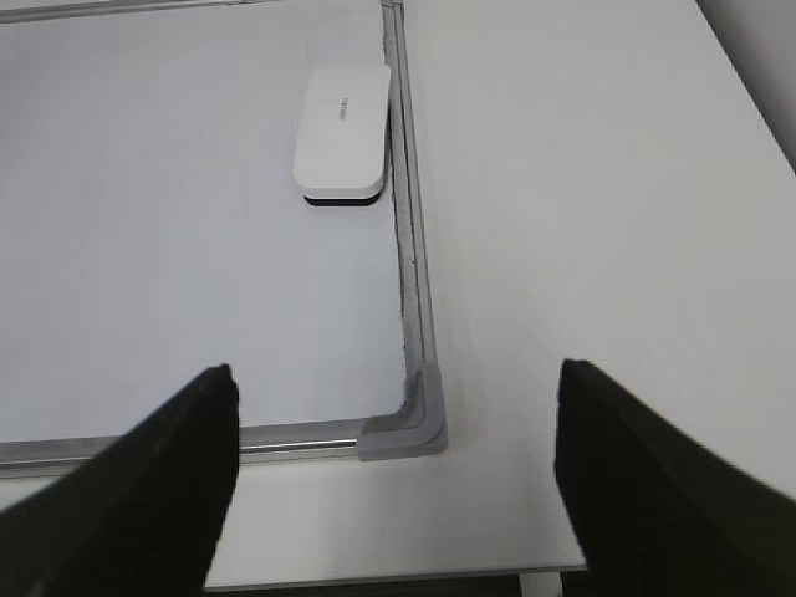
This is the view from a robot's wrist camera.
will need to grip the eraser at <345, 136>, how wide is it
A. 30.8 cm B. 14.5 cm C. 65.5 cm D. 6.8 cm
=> D.
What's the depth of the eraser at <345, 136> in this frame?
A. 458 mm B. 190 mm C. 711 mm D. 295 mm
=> A.
